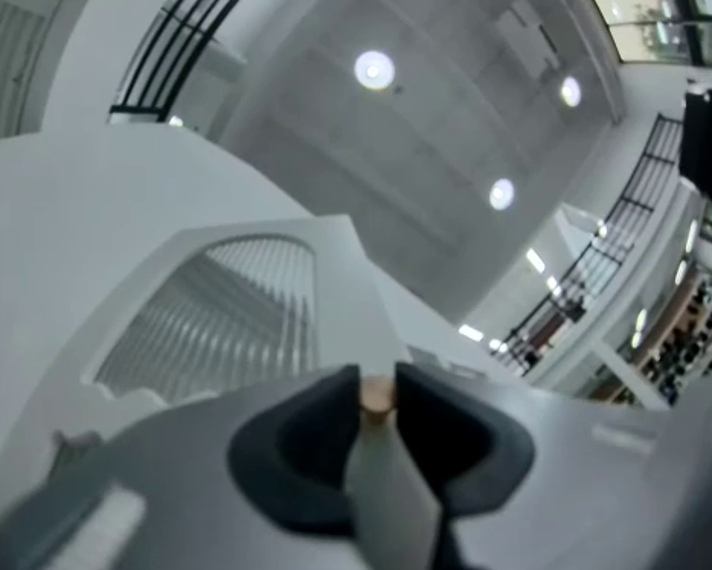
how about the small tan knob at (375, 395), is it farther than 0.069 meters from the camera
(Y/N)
Y
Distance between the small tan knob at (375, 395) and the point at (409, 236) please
4.79 meters
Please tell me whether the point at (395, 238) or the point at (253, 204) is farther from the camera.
the point at (395, 238)
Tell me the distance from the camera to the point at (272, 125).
3.10 meters
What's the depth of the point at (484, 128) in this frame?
3.34 meters
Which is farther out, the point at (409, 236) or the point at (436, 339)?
the point at (409, 236)
